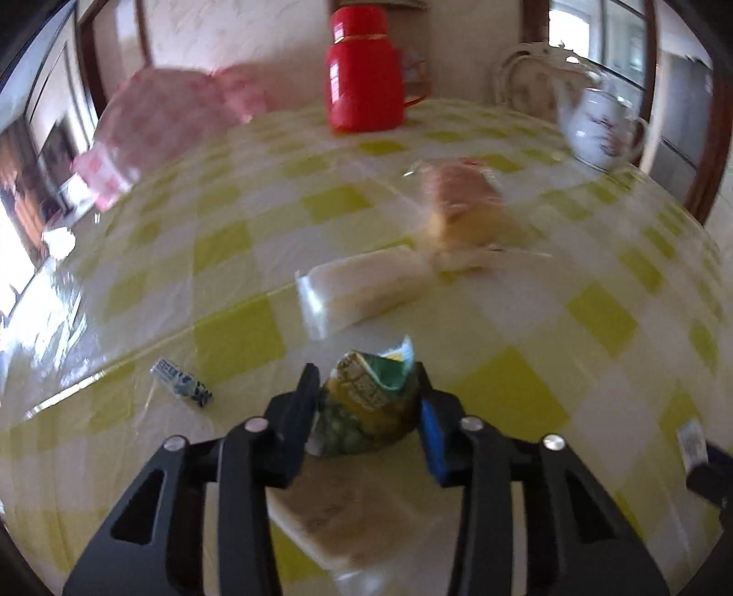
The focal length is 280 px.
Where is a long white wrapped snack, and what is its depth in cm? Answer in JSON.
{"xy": [362, 289], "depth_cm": 15.6}
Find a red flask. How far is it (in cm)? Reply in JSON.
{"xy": [362, 69], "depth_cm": 33.3}
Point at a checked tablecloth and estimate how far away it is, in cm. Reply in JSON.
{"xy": [596, 317], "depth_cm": 14.8}
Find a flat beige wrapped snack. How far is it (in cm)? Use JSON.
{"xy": [330, 518], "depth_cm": 9.4}
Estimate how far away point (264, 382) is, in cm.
14.0
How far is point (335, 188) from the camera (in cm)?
27.6
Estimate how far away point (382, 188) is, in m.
0.27
